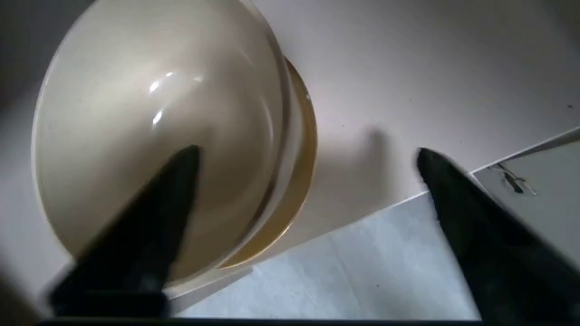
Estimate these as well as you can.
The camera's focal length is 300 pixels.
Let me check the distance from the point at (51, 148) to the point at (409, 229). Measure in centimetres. 52.6cm
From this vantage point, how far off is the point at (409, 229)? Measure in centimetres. 53.1cm
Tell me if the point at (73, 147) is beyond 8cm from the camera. Yes
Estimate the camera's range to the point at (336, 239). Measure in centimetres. 58.1cm
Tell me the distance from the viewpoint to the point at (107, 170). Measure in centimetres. 16.1cm
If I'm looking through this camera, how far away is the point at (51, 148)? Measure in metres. 0.145m
